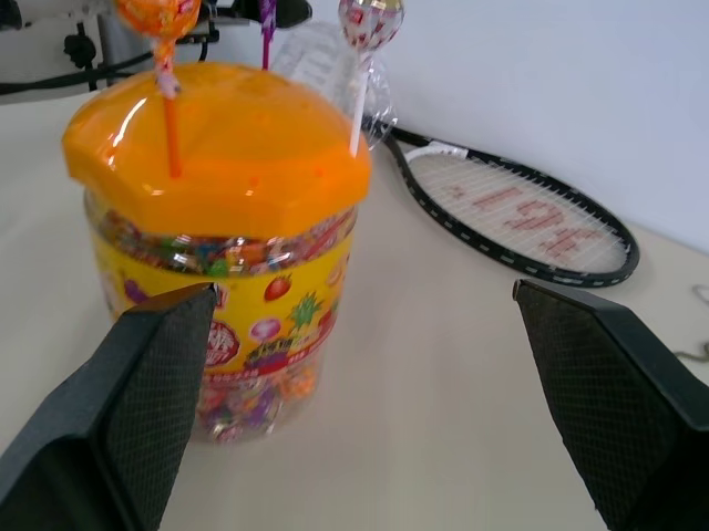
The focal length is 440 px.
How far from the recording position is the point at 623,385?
2.59 inches

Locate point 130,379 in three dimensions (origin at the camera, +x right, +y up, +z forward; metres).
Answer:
(-0.031, -0.017, 0.062)

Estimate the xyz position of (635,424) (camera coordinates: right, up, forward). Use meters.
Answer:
(0.042, -0.024, 0.063)

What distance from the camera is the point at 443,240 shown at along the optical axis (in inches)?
17.92

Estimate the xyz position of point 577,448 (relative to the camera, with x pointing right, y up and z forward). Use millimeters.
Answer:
(41, -33, 76)

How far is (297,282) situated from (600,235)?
464 mm

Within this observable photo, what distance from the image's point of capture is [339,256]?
19.5 cm

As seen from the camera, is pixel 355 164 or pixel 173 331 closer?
pixel 173 331

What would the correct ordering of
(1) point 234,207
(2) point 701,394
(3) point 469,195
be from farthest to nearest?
(3) point 469,195, (1) point 234,207, (2) point 701,394

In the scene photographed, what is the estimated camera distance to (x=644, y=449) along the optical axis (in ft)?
0.202

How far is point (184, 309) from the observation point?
0.083 meters

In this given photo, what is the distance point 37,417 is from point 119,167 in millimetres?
102

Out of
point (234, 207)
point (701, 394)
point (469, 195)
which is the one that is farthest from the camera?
point (469, 195)

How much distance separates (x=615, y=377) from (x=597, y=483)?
19mm

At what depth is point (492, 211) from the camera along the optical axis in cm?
51.7

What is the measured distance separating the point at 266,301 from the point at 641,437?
0.137 meters

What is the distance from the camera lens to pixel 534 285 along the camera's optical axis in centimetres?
9.8

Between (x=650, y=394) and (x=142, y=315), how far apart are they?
80 millimetres

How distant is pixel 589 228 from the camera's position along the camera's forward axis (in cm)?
51.9

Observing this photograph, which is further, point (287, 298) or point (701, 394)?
point (287, 298)

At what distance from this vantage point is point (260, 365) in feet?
0.679

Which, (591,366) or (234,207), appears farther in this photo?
(234,207)

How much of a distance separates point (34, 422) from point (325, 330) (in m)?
0.173
